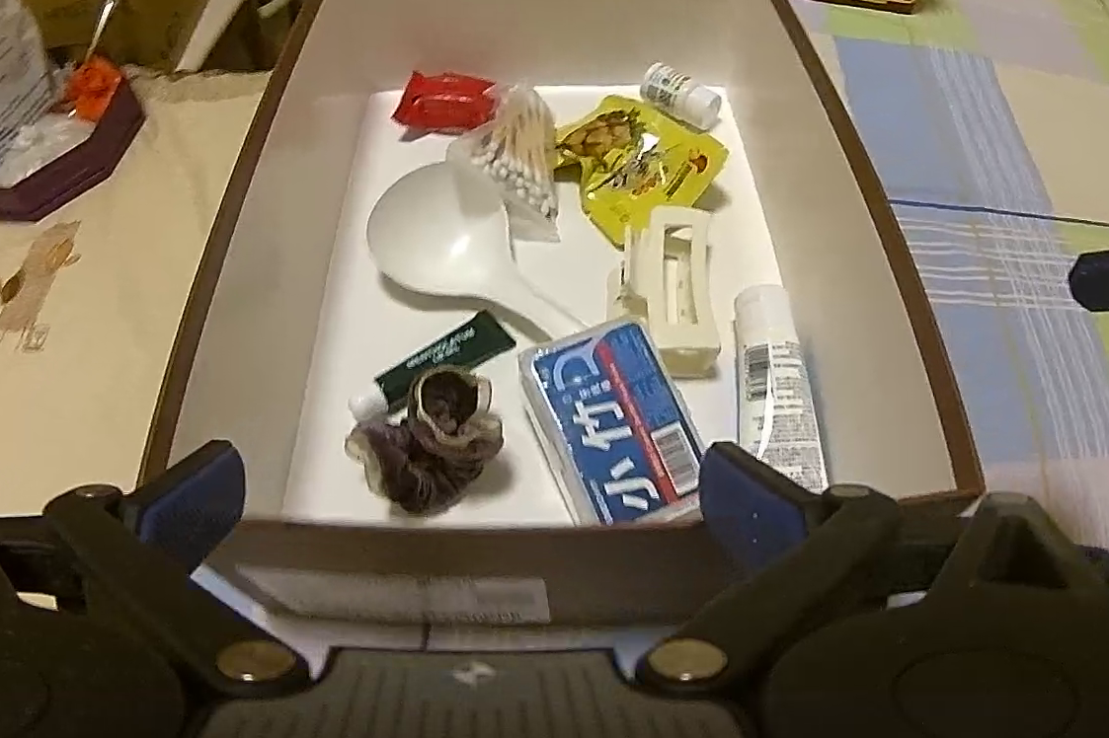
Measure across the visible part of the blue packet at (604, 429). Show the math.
True size ≈ 6.0 cm
Opposite edges: (544, 454), (680, 400)
Size in the image = √((680 − 544)² + (454 − 400)²) = 146 px
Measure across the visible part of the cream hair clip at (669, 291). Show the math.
True size ≈ 4.9 cm
Opposite edges: (610, 297), (709, 288)
Size in the image = √((709 − 610)² + (297 − 288)²) = 99 px
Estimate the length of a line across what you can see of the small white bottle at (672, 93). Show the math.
True size ≈ 5.4 cm
Opposite edges: (643, 79), (720, 117)
Size in the image = √((720 − 643)² + (117 − 79)²) = 86 px
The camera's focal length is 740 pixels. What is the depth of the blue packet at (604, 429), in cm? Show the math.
Distance from the camera = focal length × true size / size in the image = 740 × 6.0 / 146 = 30.4 cm
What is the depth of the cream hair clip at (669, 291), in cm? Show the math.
Distance from the camera = focal length × true size / size in the image = 740 × 4.9 / 99 = 36.6 cm
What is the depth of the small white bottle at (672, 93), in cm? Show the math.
Distance from the camera = focal length × true size / size in the image = 740 × 5.4 / 86 = 46.5 cm
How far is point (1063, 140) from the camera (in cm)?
42.6
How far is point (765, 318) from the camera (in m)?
0.324
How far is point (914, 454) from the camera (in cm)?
21.2
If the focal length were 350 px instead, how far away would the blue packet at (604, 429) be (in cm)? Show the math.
Distance from the camera = focal length × true size / size in the image = 350 × 6.0 / 146 = 14.4 cm
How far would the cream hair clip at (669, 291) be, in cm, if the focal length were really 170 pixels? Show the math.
Distance from the camera = focal length × true size / size in the image = 170 × 4.9 / 99 = 8.4 cm
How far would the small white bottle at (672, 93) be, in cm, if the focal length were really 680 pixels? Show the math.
Distance from the camera = focal length × true size / size in the image = 680 × 5.4 / 86 = 42.7 cm
